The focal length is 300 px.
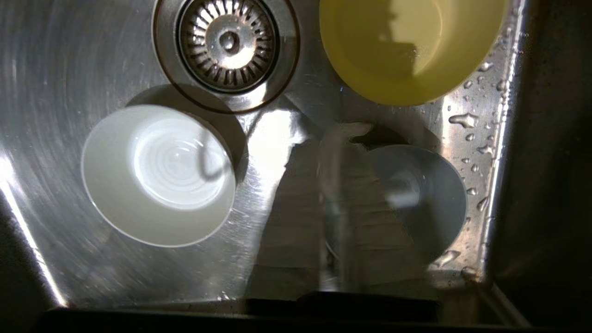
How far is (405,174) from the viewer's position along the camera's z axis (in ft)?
0.950

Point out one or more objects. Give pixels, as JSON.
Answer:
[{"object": "pale grey round bowl", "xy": [430, 199]}, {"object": "white round bowl", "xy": [159, 173]}, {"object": "round metal drain strainer", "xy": [227, 44]}]
